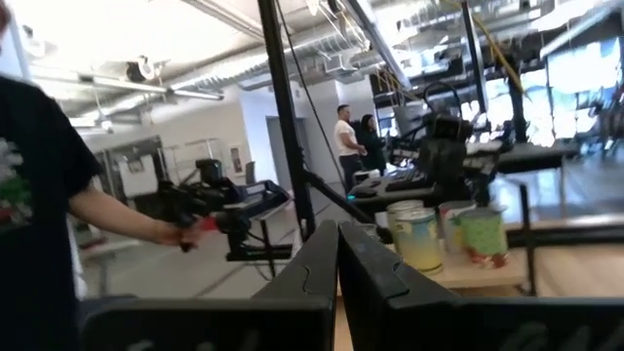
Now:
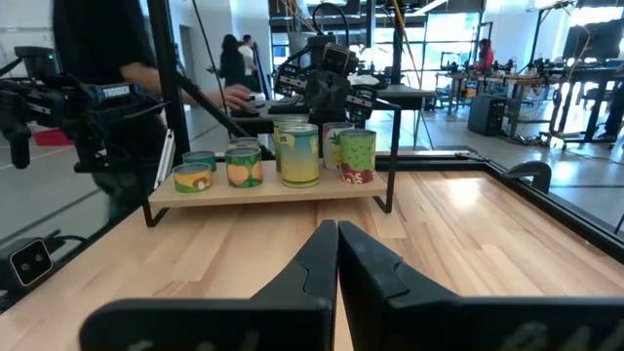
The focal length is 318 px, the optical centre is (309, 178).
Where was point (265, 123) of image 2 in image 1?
[383, 201]
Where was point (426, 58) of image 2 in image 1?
[555, 102]
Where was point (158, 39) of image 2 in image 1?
[286, 146]
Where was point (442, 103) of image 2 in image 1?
[590, 148]
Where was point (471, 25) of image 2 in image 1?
[611, 52]
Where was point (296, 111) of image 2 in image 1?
[414, 186]
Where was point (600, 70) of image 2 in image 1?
out of view
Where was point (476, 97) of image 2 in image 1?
out of view
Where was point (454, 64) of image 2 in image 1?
[597, 101]
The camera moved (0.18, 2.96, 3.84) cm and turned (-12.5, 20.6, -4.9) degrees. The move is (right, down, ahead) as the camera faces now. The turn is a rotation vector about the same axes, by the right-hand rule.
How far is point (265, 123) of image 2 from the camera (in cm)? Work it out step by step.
Match in image 1: (383, 201)
Lens distortion: small
With the camera's turn undone = (383, 201) rotated by (12.5, -20.6, 4.9) degrees = (268, 132)
Shift in y = 132 - 123 = 9 px, too small to triangulate
Estimated depth ≈ 112.0 cm
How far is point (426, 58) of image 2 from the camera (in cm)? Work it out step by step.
Match in image 1: (555, 102)
Lens distortion: small
With the camera's turn undone = (555, 102) rotated by (12.5, -20.6, 4.9) degrees = (423, 60)
Shift in x = 423 - 426 = -3 px, too small to triangulate
Estimated depth ≈ 501.4 cm
